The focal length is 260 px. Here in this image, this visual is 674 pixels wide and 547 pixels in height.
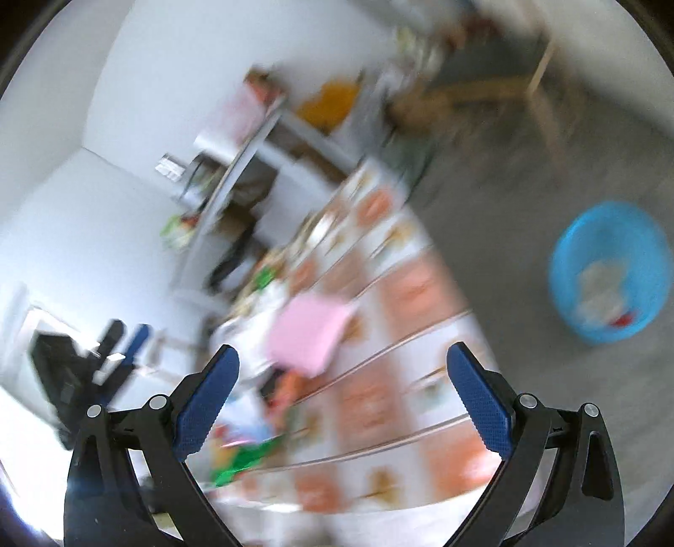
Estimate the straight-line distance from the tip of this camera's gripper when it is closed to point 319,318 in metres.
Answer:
0.189

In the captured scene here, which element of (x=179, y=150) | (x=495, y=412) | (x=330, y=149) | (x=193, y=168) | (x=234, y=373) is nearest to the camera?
(x=495, y=412)

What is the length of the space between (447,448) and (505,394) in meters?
0.145

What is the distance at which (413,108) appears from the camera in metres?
1.086

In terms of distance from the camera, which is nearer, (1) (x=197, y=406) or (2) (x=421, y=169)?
(1) (x=197, y=406)

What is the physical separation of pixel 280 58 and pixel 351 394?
209.3 centimetres

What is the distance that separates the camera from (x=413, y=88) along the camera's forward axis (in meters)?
1.026

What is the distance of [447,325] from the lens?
226 millimetres

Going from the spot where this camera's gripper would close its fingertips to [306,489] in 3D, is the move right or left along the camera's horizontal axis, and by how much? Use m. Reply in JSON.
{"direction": "left", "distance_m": 0.048}

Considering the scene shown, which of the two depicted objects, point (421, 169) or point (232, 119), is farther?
point (421, 169)

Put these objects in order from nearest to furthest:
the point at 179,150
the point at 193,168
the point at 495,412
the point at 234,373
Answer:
the point at 495,412, the point at 234,373, the point at 193,168, the point at 179,150

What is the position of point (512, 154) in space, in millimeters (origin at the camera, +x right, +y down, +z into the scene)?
(642, -470, 760)

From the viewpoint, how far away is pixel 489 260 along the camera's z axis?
0.705 metres

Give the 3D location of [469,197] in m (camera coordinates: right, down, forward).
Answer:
(0.465, -0.296, 0.861)

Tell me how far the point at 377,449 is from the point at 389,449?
14 mm

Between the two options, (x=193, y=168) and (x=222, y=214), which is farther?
(x=222, y=214)

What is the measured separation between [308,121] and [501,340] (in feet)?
5.253

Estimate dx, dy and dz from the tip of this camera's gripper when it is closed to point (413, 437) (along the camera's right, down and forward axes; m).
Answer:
(0.060, 0.103, 0.062)

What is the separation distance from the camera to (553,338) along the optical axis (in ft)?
1.546

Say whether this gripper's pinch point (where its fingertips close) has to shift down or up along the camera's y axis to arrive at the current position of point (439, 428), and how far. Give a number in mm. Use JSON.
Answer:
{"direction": "down", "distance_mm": 88}

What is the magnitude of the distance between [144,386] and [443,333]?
87.26 inches

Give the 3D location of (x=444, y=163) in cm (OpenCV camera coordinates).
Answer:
(45.8, -51.6, 104.5)

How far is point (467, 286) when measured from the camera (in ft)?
2.411

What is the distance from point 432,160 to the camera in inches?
43.86

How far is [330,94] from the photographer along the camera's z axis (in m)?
1.384

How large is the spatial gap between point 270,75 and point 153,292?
1978 mm

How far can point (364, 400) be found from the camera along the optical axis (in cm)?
25.3
